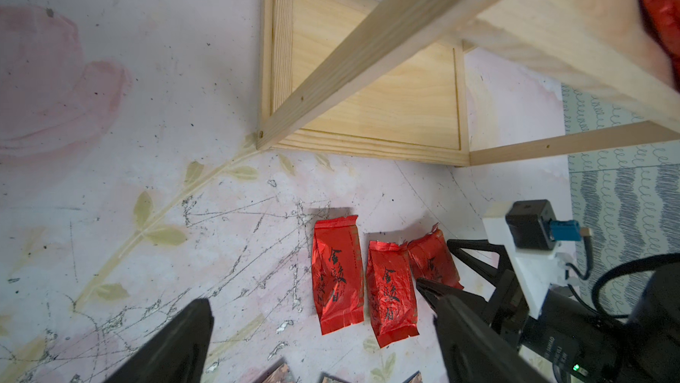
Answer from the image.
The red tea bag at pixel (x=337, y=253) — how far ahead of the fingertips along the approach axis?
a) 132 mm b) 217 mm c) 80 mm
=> a
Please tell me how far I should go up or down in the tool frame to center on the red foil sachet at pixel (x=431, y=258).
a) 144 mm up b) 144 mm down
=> b
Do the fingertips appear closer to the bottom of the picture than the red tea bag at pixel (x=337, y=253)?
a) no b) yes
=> b
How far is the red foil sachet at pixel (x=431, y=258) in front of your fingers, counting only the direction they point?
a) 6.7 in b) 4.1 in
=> a
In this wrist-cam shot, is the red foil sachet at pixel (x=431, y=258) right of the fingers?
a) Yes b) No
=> a
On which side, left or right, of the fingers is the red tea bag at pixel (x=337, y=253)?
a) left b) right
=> b
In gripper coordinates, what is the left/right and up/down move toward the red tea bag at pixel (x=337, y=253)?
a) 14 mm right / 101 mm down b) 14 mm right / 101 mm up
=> a
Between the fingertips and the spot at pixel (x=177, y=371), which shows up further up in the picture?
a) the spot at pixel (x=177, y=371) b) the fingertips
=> b
